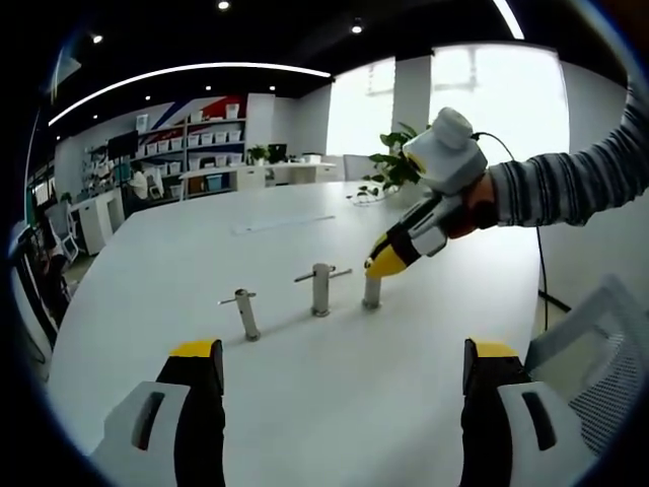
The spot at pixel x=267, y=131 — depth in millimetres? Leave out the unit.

4735

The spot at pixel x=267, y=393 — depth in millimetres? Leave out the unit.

155

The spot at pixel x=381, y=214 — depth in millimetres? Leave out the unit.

712

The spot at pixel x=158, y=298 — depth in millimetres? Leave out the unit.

239

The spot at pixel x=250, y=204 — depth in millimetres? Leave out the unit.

750

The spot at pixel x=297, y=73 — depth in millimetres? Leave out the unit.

3754

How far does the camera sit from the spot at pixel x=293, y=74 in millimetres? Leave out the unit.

3809

